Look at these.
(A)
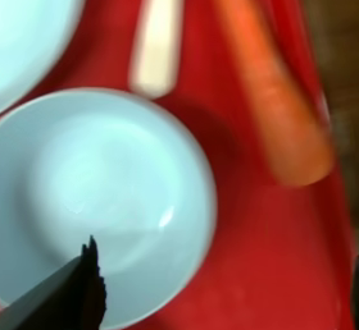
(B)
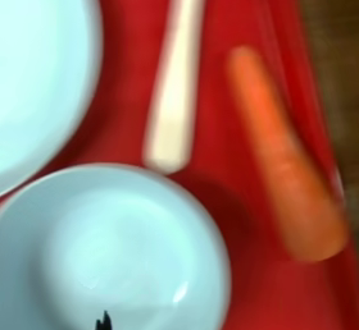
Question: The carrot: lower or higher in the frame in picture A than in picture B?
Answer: Higher

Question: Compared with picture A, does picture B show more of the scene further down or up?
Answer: Up

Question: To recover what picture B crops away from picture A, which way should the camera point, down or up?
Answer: Down

